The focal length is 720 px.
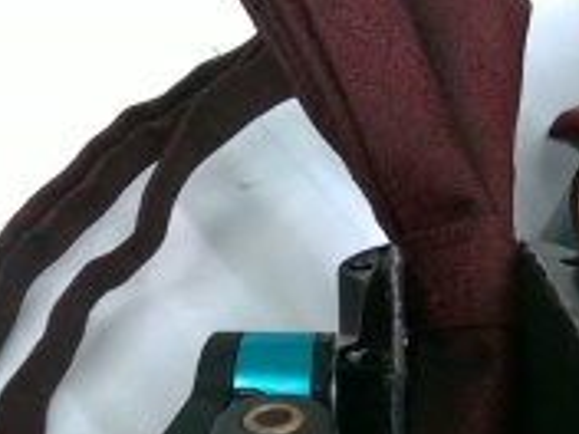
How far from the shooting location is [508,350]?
0.090m

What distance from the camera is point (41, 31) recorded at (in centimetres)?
19.0

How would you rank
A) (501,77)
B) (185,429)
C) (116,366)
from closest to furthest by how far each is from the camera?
(185,429)
(501,77)
(116,366)

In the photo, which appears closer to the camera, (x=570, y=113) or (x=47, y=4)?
(x=570, y=113)

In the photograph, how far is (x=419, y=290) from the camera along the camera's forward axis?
0.091m

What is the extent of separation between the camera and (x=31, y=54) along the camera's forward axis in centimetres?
18.7

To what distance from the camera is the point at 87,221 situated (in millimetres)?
167

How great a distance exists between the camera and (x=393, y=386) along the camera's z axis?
0.073 m

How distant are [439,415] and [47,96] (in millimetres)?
132

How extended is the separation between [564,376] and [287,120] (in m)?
0.112

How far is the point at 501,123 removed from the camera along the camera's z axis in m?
0.099

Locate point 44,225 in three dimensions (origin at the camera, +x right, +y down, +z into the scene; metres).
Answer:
(-0.053, 0.002, 0.166)

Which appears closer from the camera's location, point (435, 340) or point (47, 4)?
point (435, 340)

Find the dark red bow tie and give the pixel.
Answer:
[399, 67]

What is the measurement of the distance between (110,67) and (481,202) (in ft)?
0.390

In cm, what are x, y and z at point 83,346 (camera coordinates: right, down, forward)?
(-4.2, 2.8, 15.5)

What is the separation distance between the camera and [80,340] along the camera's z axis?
6.09 inches

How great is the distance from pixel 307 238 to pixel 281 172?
0.059ft
